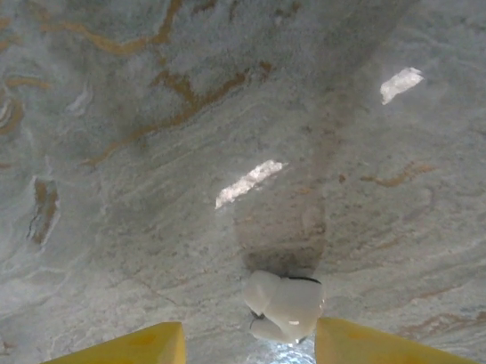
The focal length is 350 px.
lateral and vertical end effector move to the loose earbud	right by 0.9 centimetres, up by 0.7 centimetres
